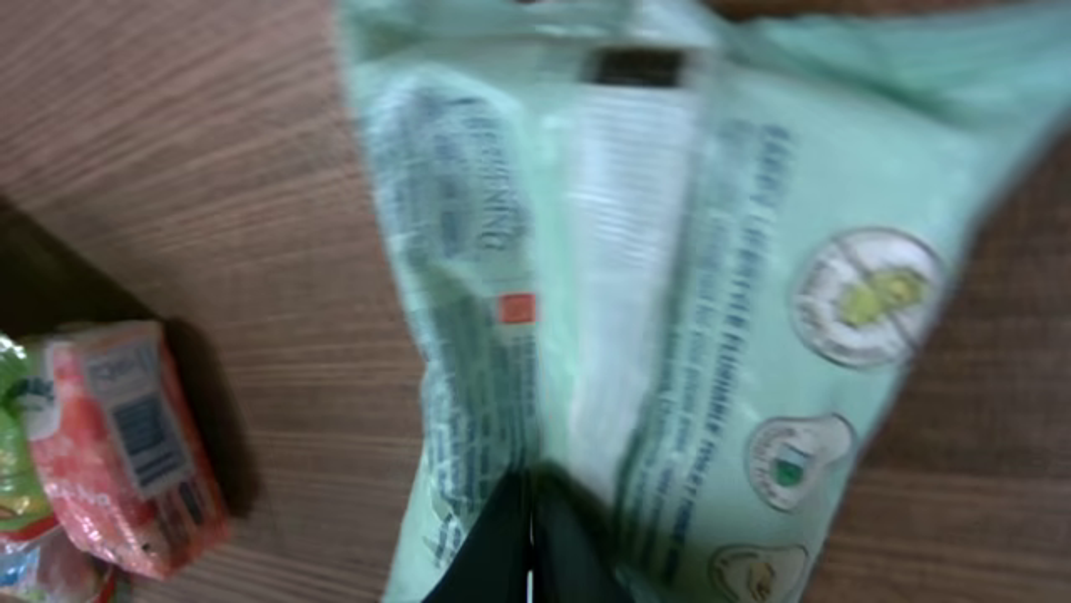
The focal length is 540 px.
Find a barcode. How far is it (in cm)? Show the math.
Position in the image: (143, 419)
Opposite edges: (134, 401), (163, 476)
Apparent size = √((163 - 134)² + (476 - 401)²) = 80 px
True size ≈ 2.3 cm
Depth = focal length · true size / apparent size = 540 · 2.3 / 80 = 15.5 cm
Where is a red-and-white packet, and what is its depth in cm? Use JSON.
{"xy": [128, 483], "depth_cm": 14.8}
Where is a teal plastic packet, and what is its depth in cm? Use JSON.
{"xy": [690, 191], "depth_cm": 7.0}
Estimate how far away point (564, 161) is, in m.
0.075
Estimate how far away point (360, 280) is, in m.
0.122
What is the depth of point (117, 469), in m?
0.147
